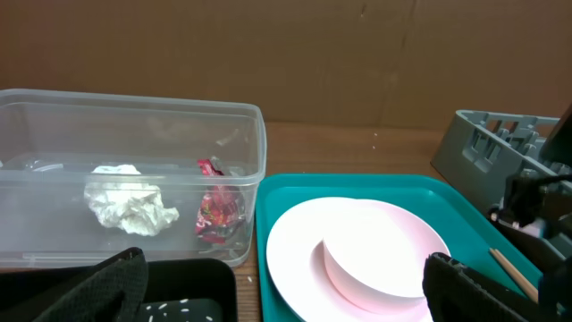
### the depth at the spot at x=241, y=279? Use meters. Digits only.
0.279

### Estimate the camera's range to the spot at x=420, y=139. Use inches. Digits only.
24.7

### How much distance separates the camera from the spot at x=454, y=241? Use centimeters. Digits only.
35.8

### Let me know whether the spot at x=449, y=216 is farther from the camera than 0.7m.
No

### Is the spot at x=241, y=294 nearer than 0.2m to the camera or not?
No

